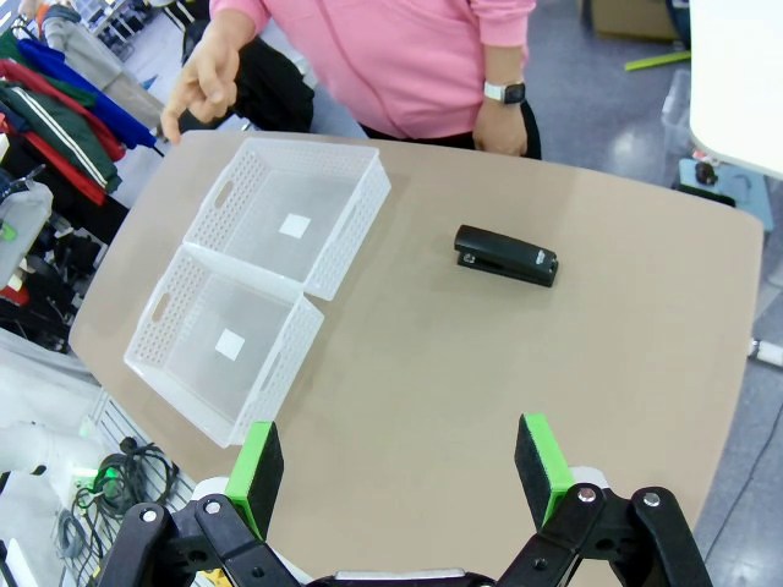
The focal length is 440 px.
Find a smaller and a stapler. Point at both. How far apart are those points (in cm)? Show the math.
Smaller: pixel (366, 184), depth: about 56.3 cm
Stapler: pixel (504, 254), depth: about 46.8 cm
Offset across the image: about 18.6 cm
Depth offset = 56.3 - 46.8 = 9.5 cm
Straight-line distance = sqrt(offset across the image^2 + depth offset^2) = sqrt(18.6^2 + 9.5^2) = 20.9 cm
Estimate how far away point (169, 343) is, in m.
0.676
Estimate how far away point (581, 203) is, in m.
0.503
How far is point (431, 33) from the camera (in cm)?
51.4
